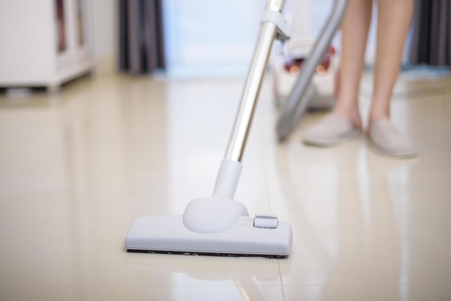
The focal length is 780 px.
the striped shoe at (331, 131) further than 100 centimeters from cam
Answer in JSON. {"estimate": true}
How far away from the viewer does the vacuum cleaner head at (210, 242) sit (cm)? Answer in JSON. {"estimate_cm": 142.2}
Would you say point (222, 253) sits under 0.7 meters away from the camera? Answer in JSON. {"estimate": false}
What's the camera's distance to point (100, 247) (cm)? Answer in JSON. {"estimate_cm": 150.3}
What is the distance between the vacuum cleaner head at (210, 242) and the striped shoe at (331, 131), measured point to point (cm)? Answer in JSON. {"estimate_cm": 87.1}
